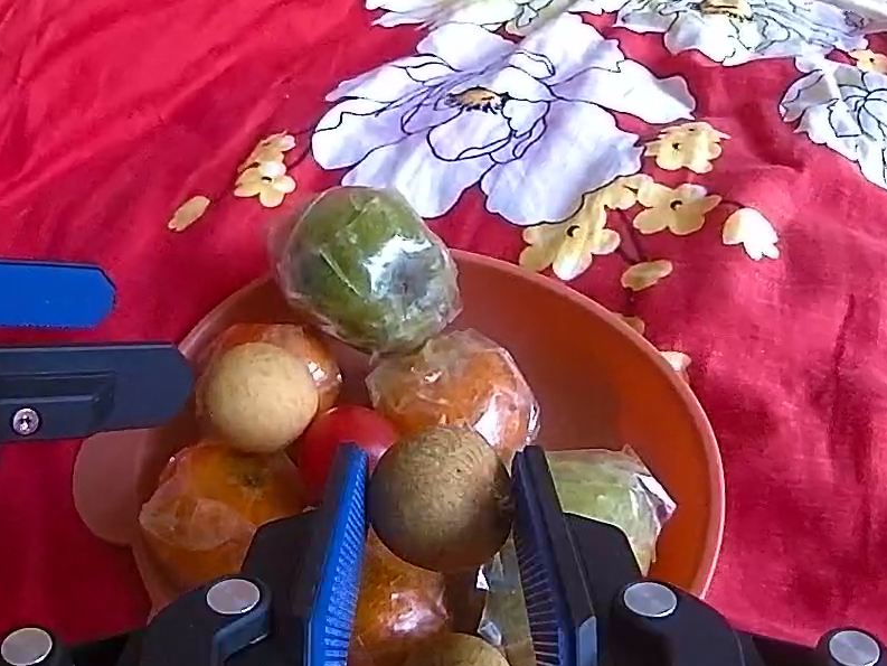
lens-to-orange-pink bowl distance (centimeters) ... 17
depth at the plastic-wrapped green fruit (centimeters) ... 16
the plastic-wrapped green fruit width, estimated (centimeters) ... 5
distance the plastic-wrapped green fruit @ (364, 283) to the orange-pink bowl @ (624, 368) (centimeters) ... 7
